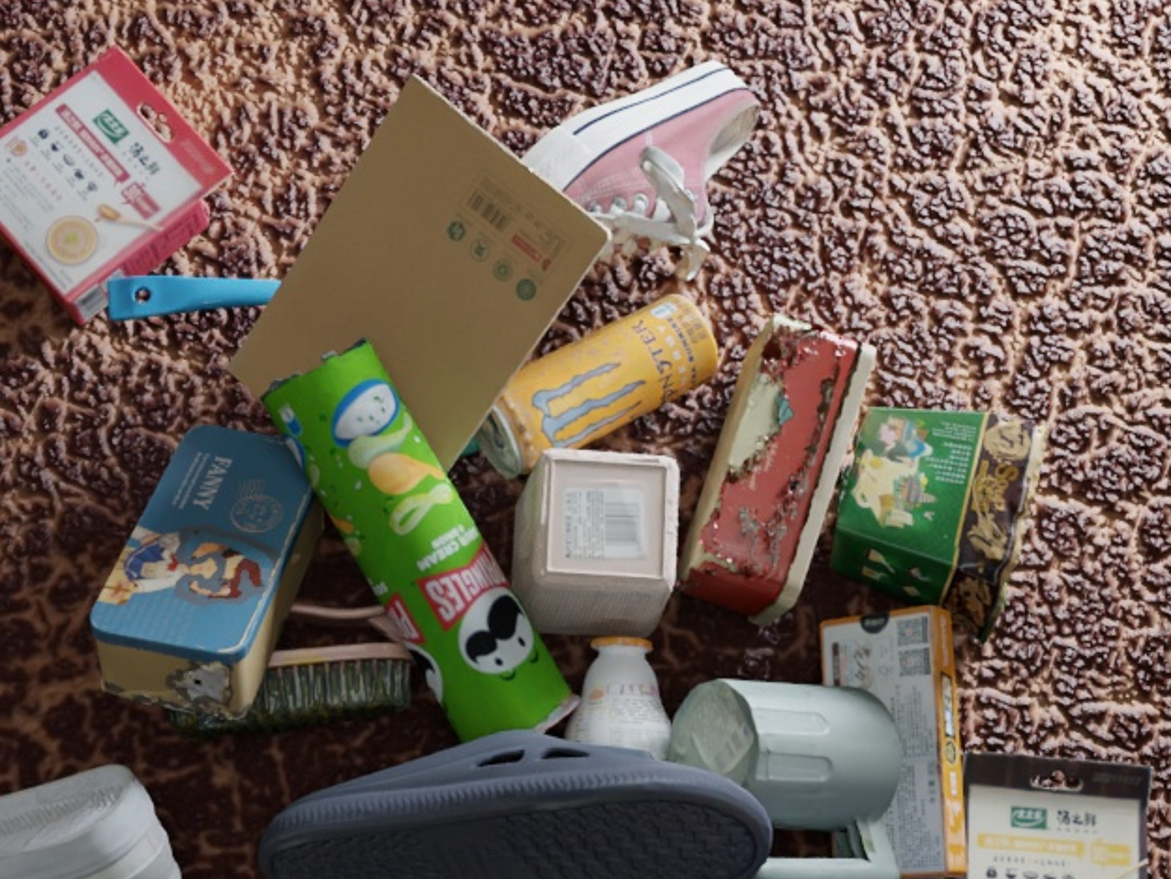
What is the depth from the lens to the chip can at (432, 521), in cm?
94.7
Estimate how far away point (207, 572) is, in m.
0.915
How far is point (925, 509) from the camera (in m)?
0.958
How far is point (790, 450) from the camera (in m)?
0.968
